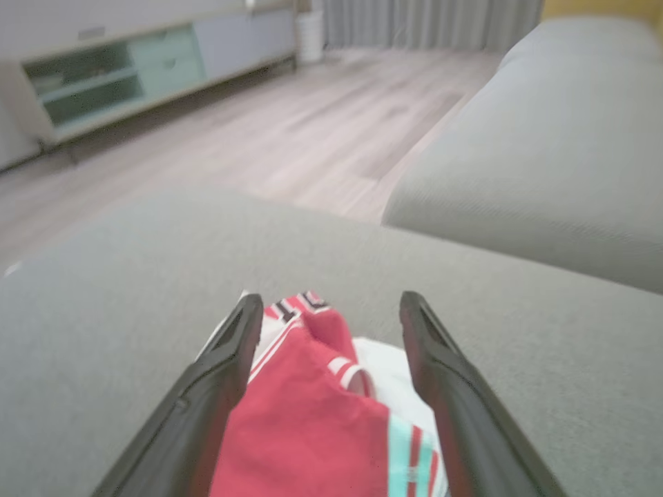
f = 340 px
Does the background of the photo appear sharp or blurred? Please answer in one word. Blurred
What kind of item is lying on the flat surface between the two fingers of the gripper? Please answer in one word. Cloth
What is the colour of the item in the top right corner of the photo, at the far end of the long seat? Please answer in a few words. Mustard yellow
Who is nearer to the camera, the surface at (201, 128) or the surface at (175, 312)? The surface at (175, 312).
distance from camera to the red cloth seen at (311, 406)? About 13.2 centimetres.
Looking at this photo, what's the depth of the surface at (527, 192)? About 52.5 centimetres.
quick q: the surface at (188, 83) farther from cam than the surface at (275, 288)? Yep.
